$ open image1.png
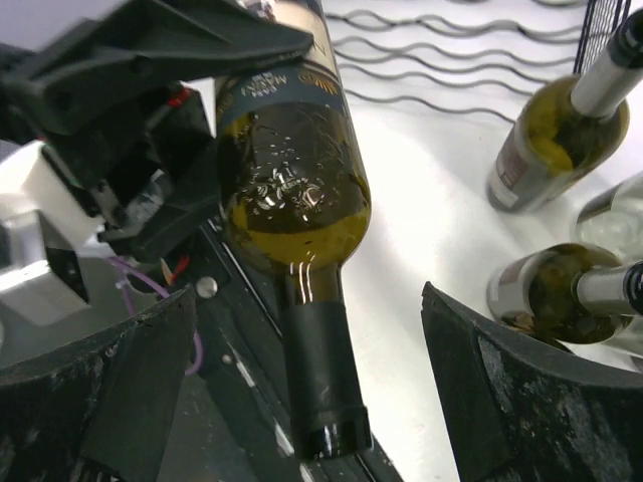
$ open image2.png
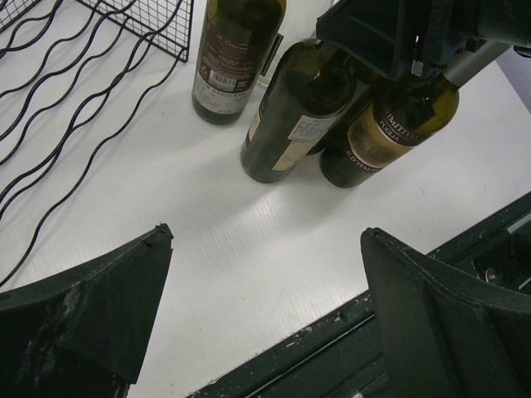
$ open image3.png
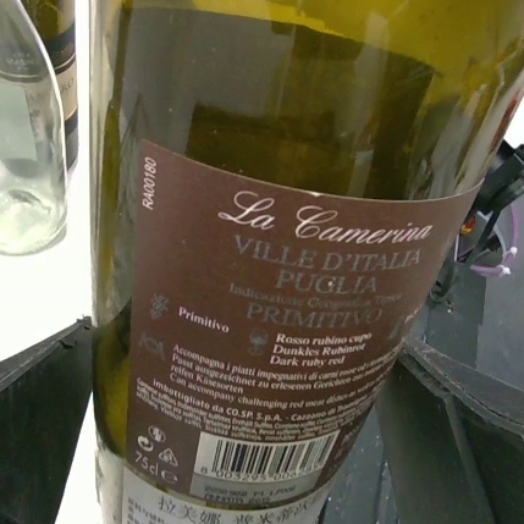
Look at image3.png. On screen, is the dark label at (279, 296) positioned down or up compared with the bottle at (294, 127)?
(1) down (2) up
1
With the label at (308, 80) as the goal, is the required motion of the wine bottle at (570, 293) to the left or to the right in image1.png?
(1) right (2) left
2
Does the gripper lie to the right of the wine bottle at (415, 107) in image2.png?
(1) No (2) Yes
1
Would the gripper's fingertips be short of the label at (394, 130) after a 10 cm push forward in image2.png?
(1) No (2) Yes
2
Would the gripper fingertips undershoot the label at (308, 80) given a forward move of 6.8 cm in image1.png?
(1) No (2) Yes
2
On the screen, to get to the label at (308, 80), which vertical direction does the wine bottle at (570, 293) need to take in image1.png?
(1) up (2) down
1
